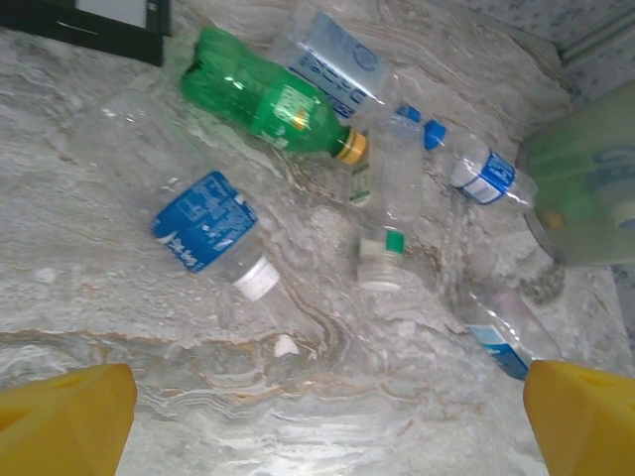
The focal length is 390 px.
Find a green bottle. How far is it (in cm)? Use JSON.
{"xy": [230, 81], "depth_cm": 29.1}
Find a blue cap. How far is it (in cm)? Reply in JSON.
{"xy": [435, 129], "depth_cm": 42.1}
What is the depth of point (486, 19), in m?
0.594
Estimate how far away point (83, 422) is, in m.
0.076
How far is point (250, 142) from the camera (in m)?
0.347
